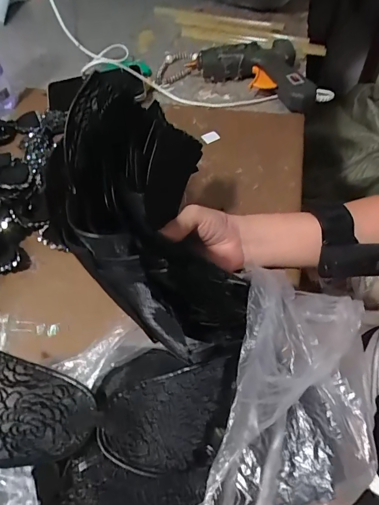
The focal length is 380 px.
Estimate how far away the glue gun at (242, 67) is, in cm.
60.1
